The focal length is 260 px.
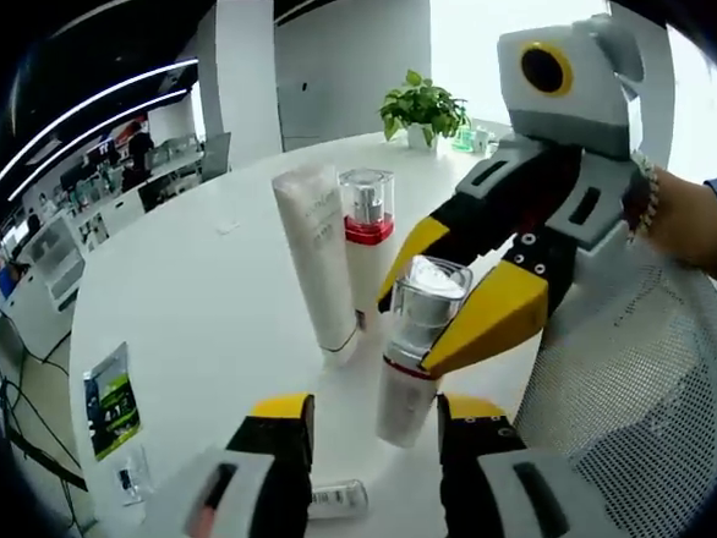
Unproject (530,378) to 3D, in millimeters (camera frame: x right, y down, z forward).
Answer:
(177, 113, 207)

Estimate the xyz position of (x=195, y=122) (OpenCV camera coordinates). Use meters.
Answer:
(-3.115, -2.763, 3.559)

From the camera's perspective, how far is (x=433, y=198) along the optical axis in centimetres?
57.2

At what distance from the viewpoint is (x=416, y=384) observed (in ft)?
0.334

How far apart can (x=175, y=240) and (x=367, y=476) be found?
617 mm

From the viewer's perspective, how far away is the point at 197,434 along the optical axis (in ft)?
0.577

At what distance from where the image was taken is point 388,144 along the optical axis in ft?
3.847

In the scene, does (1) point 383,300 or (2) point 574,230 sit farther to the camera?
(1) point 383,300

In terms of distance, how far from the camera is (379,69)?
224.0cm

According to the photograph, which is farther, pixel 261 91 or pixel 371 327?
pixel 261 91

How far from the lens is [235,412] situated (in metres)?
0.200

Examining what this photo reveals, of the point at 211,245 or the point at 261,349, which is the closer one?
the point at 261,349

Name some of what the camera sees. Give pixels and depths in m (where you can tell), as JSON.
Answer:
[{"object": "potted plant", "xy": [420, 108], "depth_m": 0.887}, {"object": "white table", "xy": [198, 316], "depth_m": 0.306}, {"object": "red-banded bottle", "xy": [367, 224], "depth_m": 0.194}, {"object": "clear cap", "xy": [427, 306]}, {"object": "green brochure", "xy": [110, 401]}, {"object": "small bottle", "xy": [340, 499], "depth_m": 0.121}]

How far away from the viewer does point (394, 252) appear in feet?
0.736

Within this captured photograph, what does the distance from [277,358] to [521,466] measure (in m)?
0.249

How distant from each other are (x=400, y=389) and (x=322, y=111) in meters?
3.655

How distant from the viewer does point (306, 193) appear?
146 millimetres

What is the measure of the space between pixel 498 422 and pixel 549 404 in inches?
7.28
